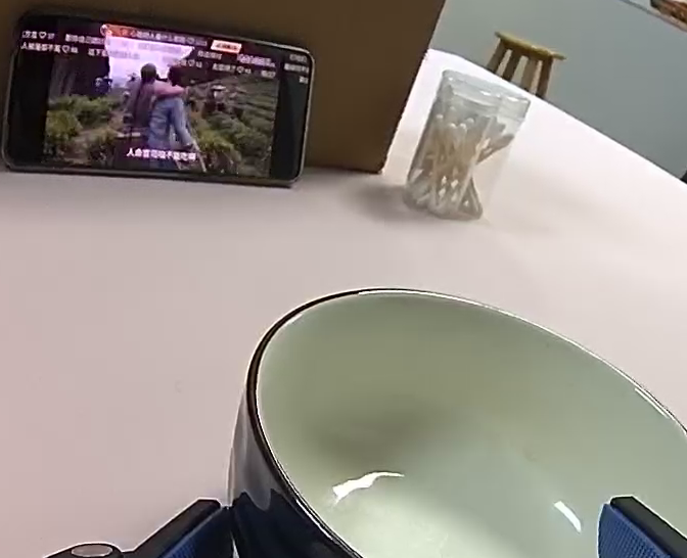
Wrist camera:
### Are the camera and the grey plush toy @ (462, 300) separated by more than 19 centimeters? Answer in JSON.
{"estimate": null}

### Point to a phone. Answer in JSON.
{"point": [157, 98]}

